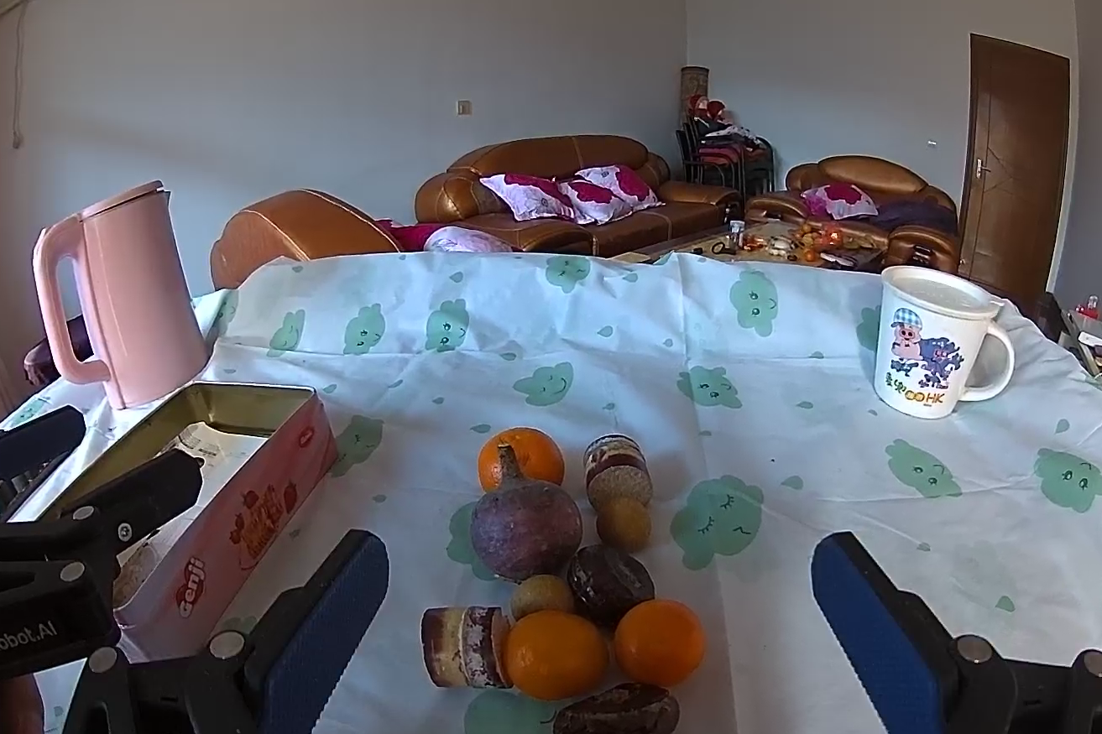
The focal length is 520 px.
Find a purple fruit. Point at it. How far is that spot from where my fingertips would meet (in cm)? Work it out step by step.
Where the fingertips would meet: at (602, 529), depth ≈ 12.9 cm
Purple fruit: at (529, 523), depth ≈ 21.0 cm
Ahead = object depth - fingertip depth = 21.0 - 12.9 = 8.1 cm
Right of the fingertips ≈ -3.0 cm
Down from the fingertips ≈ 2.0 cm
Distance = √(ahead² + right² + down²) = √(8.1² + (-3.0)² + 2.0²) = 8.9 cm
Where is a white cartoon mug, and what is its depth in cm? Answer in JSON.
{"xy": [938, 322], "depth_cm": 30.0}
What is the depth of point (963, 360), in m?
0.31
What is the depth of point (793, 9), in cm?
328.2
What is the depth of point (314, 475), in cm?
28.6
